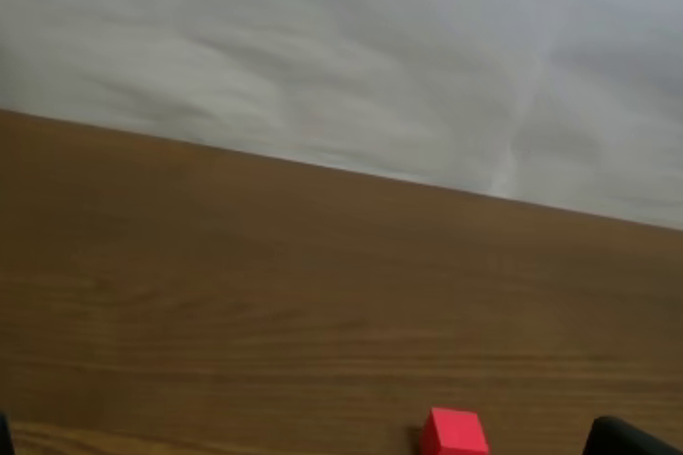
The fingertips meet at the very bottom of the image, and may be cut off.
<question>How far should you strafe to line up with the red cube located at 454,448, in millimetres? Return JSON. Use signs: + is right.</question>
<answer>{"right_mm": 75}</answer>
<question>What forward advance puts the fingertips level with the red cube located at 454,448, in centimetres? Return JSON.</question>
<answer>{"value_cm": 15.7}</answer>
